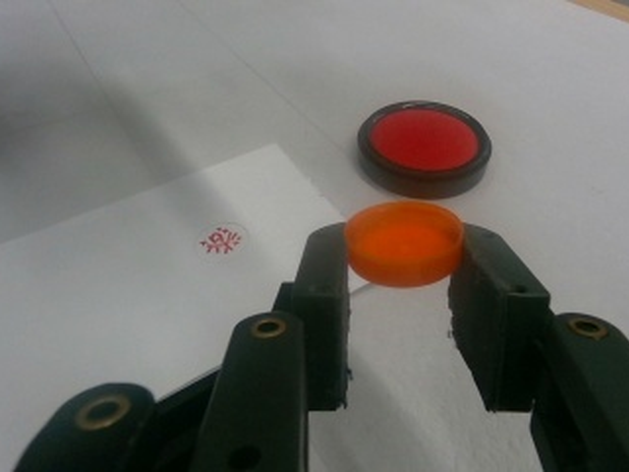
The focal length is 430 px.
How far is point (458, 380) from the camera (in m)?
0.147
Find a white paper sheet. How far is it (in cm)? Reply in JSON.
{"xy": [107, 299], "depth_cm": 16.6}
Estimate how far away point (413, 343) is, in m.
0.156
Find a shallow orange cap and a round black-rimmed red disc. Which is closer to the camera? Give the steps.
Shallow orange cap: at (401, 221), depth ~ 10.6 cm
Round black-rimmed red disc: at (423, 142), depth ~ 21.8 cm
Compare the depths: 10.6 < 21.8
Answer: shallow orange cap
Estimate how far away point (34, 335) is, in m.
0.155
